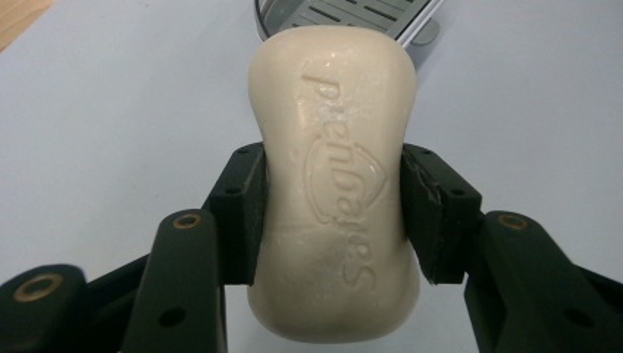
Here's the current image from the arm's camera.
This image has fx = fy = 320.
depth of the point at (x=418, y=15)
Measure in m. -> Around 0.167 metres.
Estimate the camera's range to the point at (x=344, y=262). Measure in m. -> Around 0.078 metres.
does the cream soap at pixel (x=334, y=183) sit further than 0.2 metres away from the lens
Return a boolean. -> False
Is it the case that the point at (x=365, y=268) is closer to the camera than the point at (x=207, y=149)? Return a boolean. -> True
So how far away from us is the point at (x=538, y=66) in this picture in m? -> Around 0.225 metres.
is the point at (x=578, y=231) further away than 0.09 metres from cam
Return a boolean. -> True
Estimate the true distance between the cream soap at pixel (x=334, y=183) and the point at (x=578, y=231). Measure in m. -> Around 0.214 metres.
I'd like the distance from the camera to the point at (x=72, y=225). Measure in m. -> Around 0.203 metres.
